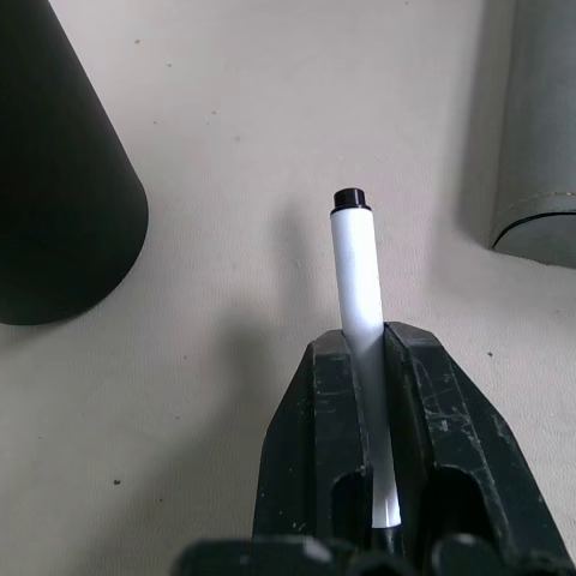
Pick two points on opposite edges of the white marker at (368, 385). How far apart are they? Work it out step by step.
Physical size ≈ 6.6 cm
Endpoints: (348, 188), (383, 527)
Apparent size = √((383 − 348)² + (527 − 188)²) = 341 px
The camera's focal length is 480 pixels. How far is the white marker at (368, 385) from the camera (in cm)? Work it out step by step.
Depth = focal length × physical size / apparent size = 480 × 6.6 / 341 = 9.3 cm
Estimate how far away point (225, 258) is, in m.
0.134
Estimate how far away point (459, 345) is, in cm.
12.5
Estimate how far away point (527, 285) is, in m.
0.130
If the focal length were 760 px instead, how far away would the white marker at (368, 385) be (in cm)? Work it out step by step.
Depth = focal length × physical size / apparent size = 760 × 6.6 / 341 = 14.7 cm
